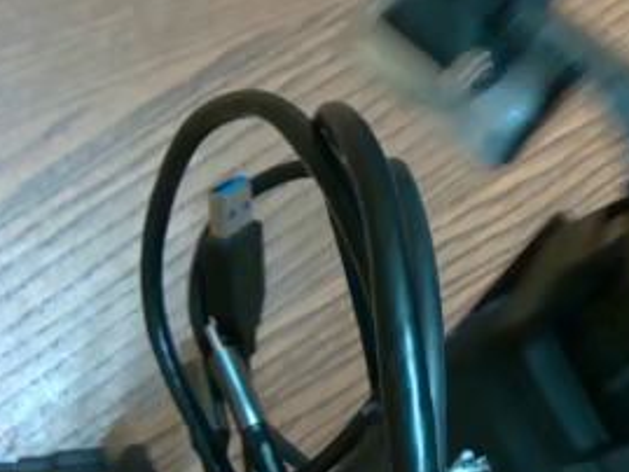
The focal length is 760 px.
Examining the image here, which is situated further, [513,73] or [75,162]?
[75,162]

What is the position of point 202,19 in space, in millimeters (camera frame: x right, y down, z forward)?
(-51, -102, 374)

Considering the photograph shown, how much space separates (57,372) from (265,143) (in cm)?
13.4

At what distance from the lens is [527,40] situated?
121 millimetres

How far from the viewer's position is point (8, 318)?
301 mm

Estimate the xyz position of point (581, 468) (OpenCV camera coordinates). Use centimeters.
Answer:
(3.8, 3.4, 10.5)

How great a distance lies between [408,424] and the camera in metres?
0.078

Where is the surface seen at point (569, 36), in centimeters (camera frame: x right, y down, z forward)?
(4.1, -3.3, 11.9)

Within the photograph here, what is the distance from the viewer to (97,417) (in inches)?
11.74

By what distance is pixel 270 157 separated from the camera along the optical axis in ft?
1.181

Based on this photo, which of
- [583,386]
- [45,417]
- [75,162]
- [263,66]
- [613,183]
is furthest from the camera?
[613,183]

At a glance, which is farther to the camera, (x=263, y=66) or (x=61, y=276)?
(x=263, y=66)

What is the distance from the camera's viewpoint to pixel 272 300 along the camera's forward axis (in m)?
0.336

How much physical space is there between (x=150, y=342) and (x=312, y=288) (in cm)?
7.4

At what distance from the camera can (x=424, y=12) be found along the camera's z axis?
0.413 ft

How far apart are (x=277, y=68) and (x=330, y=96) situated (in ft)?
0.095

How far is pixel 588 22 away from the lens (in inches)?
18.50

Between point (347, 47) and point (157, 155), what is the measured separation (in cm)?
11.8

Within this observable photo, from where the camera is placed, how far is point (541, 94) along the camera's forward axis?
0.123m

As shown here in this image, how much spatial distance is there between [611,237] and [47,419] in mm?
234

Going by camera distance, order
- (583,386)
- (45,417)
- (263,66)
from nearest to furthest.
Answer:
(583,386)
(45,417)
(263,66)

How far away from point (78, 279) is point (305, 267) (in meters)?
0.093

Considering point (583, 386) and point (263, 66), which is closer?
point (583, 386)
